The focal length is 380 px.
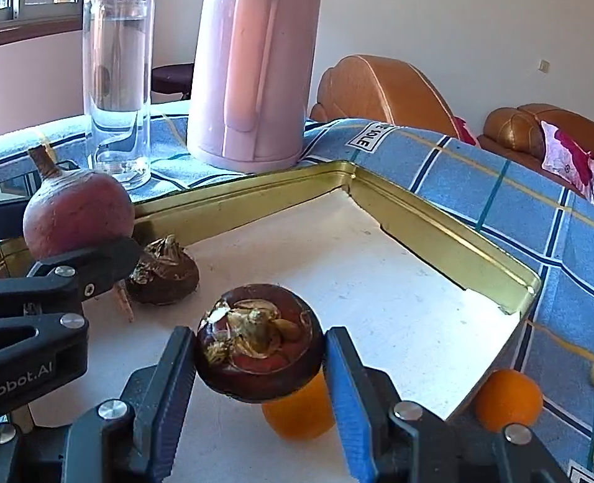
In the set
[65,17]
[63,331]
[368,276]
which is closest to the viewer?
[63,331]

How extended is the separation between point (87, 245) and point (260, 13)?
230mm

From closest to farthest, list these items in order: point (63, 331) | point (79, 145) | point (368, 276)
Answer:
point (63, 331) → point (368, 276) → point (79, 145)

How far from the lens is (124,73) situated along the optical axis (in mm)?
276

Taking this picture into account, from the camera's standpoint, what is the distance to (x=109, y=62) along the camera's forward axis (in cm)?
26.6

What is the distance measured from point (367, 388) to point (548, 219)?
1.133 feet

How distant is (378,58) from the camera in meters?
1.367

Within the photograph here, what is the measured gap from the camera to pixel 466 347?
21.8cm

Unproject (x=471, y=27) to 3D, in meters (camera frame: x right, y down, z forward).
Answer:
(1.189, -1.387, 2.034)

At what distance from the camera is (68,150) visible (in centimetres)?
34.4

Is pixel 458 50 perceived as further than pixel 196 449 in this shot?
Yes

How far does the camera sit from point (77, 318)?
9.3 cm

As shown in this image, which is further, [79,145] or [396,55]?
[396,55]

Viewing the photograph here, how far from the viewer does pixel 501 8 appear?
194.0 centimetres

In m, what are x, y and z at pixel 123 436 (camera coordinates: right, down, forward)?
(-0.035, 0.041, 0.067)

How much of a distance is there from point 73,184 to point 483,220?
1.109ft

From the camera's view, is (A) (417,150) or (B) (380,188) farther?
(A) (417,150)

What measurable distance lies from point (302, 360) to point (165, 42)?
8.296ft

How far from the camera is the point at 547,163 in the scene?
189.5 cm

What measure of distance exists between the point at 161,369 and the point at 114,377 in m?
0.092

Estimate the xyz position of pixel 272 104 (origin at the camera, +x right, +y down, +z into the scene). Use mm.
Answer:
(-23, -136, 364)

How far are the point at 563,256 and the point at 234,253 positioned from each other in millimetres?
298

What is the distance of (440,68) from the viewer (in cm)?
219.9
